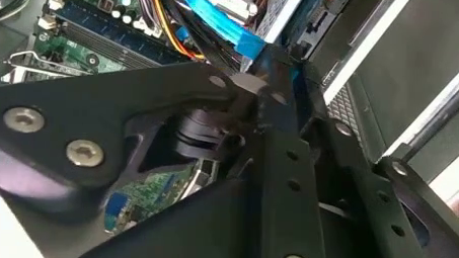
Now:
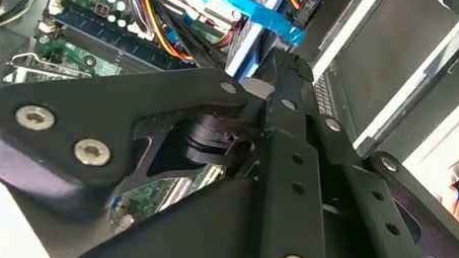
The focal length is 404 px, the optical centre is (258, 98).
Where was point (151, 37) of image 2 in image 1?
[158, 34]
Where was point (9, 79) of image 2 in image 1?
[7, 79]
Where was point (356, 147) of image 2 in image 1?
[389, 154]
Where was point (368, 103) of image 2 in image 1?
[395, 105]
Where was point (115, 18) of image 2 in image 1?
[119, 14]
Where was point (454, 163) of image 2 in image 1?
out of view
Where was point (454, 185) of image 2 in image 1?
out of view
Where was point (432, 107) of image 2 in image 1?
out of view
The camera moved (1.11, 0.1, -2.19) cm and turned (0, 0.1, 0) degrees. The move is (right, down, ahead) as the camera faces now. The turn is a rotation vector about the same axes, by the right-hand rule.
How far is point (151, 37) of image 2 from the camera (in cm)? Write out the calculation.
Same point in image 1: (158, 34)
Lens distortion: small
Corrected for the turn = (158, 34) rotated by (0, -0.1, 0) degrees = (157, 34)
Shift in x = 157 - 151 = 6 px, too small to triangulate
Estimated depth ≈ 33.4 cm
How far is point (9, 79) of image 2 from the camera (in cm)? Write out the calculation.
Same point in image 1: (7, 79)
Lens distortion: small
Corrected for the turn = (7, 79) rotated by (0, -0.1, 0) degrees = (6, 79)
Shift in x = 6 - 9 = -3 px, too small to triangulate
Estimated depth ≈ 35.3 cm
